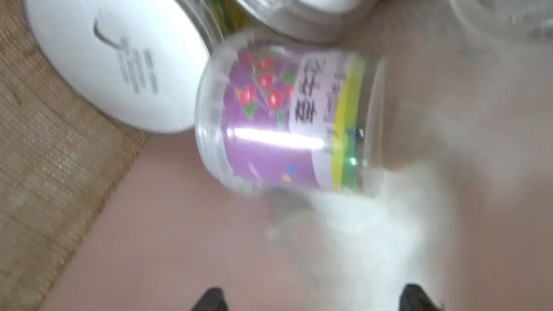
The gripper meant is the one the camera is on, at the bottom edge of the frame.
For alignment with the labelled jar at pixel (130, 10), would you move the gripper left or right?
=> Left.
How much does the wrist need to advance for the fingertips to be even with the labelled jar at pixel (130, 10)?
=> 0.070 metres.
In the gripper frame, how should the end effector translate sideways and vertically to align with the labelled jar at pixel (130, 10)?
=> 0.071 metres to the left, 0.062 metres up.
